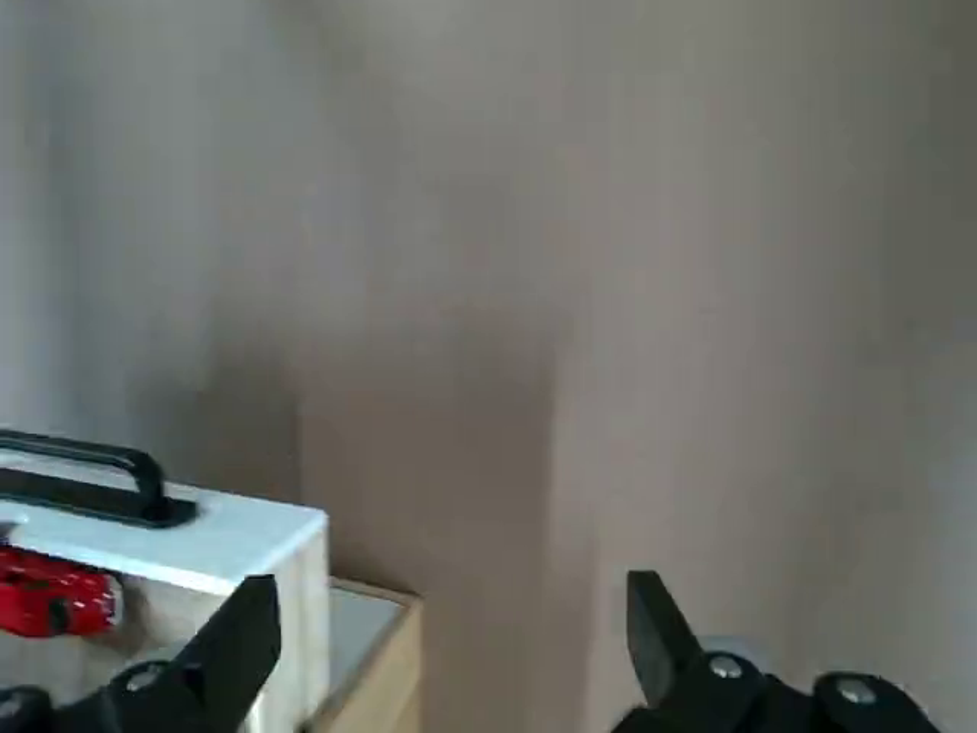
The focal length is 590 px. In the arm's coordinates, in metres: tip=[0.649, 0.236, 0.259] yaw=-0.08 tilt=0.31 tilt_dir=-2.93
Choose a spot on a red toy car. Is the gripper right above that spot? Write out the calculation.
Red toy car: pixel (52, 596)
Spot straight below the gripper: (591, 376)
Offset right in the picture ≈ -0.252 m
Offset up in the picture ≈ -0.091 m
Picture right, in the arm's axes = (cos(yaw), sin(yaw)) = (cos(-0.08), sin(-0.08)) = (0.997, -0.080)
Picture up, in the arm's axes = (-sin(yaw), cos(yaw)) = (0.080, 0.997)
Move = offset right * picture right + offset up * picture up = -0.252 * (0.997, -0.080) + (-0.091) * (0.080, 0.997) = (-0.259, -0.071) m
Goal = tip + move = (0.649, 0.236) + (-0.259, -0.071) = (0.390, 0.165) m
Distance to move = sqrt((-0.259)^2 + (-0.071)^2) = 0.269 m
Lined up (within 0.02 m)? 0.269 >= 0.02, so no
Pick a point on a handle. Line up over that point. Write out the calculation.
Handle: pixel (147, 507)
Spot straight below the gripper: (591, 376)
Offset right in the picture ≈ -0.219 m
Offset up in the picture ≈ -0.054 m
Picture right, in the arm's axes = (cos(yaw), sin(yaw)) = (cos(-0.08), sin(-0.08)) = (0.997, -0.080)
Picture up, in the arm's axes = (-sin(yaw), cos(yaw)) = (0.080, 0.997)
Move = offset right * picture right + offset up * picture up = -0.219 * (0.997, -0.080) + (-0.054) * (0.080, 0.997) = (-0.223, -0.036) m
Goal = tip + move = (0.649, 0.236) + (-0.223, -0.036) = (0.426, 0.200) m
Distance to move = sqrt((-0.223)^2 + (-0.036)^2) = 0.226 m
Lined up to begin with (within 0.02 m)? 0.226 >= 0.02, so no
